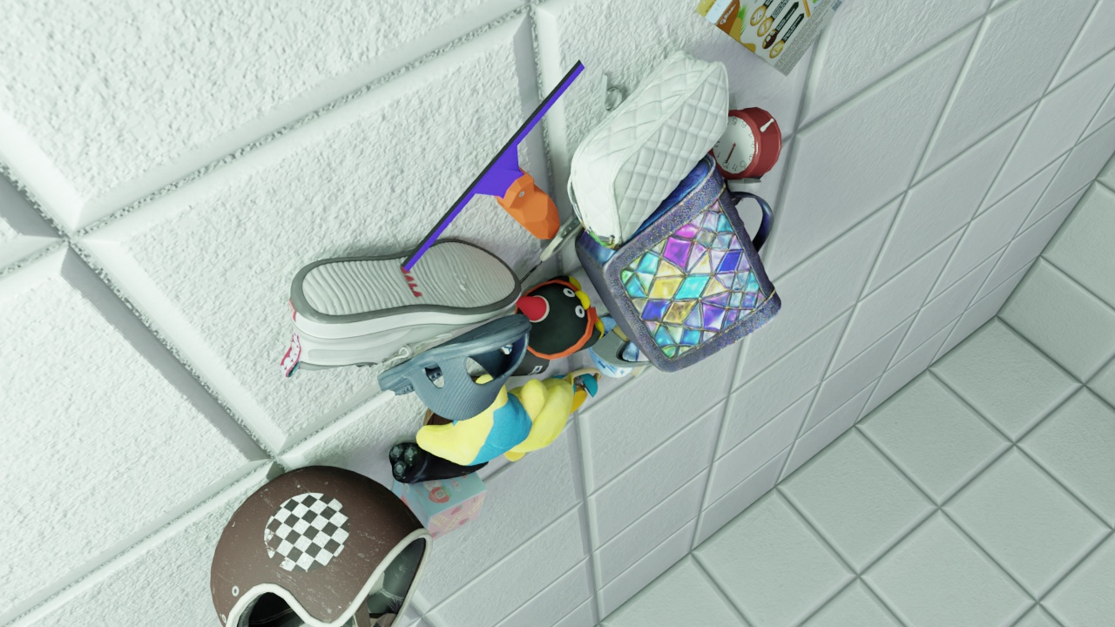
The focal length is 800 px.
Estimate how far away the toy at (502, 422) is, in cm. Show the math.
Edges: (423, 449), (572, 377)
Physical size across the line of sight: about 21.4 cm
Size in pixels = sqrt((572 - 423)^2 + (449 - 377)^2) = 165 px
Distance from the camera = focal length * physical size / size in pixels = 800 * 21.4 / 165 = 103.8 cm
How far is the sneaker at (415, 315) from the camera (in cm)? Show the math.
Edges: (292, 321), (520, 283)
Physical size across the line of sight: about 23.1 cm
Size in pixels = sqrt((520 - 292)^2 + (321 - 283)^2) = 231 px
Distance from the camera = focal length * physical size / size in pixels = 800 * 23.1 / 231 = 80.0 cm
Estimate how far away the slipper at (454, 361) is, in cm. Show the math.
Edges: (381, 389), (530, 322)
Physical size across the line of sight: about 16.7 cm
Size in pixels = sqrt((530 - 381)^2 + (389 - 322)^2) = 163 px
Distance from the camera = focal length * physical size / size in pixels = 800 * 16.7 / 163 = 82.0 cm
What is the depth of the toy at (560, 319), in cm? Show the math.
Edges: (528, 345), (599, 317)
Physical size across the line of sight: about 9.1 cm
Size in pixels = sqrt((599 - 528)^2 + (345 - 317)^2) = 76 px
Distance from the camera = focal length * physical size / size in pixels = 800 * 9.1 / 76 = 95.8 cm
